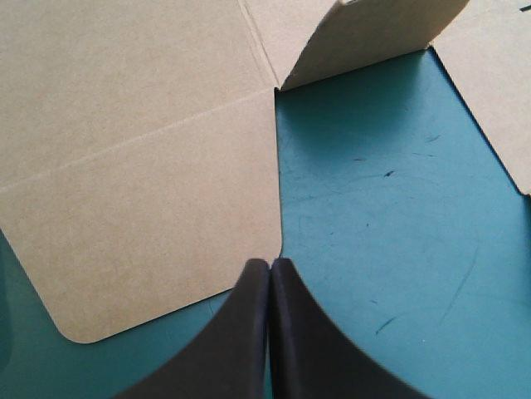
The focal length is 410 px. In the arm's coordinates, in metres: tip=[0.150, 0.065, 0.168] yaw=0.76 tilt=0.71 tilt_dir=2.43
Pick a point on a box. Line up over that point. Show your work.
Box: pixel (142, 166)
Going straight down, the gripper lands at: (280, 305)
Error right in the image ~ -0.078 m
Error up in the image ~ 0.074 m
Image right, in the arm's axes = (cos(yaw), sin(yaw)) = (cos(0.76), sin(0.76)) = (0.725, 0.689)
Image up, in the arm's axes = (-sin(yaw), cos(yaw)) = (-0.689, 0.725)
Move = error right * image right + error up * image up = -0.078 * (0.725, 0.689) + 0.074 * (-0.689, 0.725) = (-0.108, 0.000) m
Goal = tip + move = (0.150, 0.065) + (-0.108, 0.000) = (0.042, 0.065) m
Length of the move = sqrt((-0.108)**2 + 0.000**2) = 0.108 m
Lined up before moving (within 0.02 m)? 0.108 >= 0.02, so no
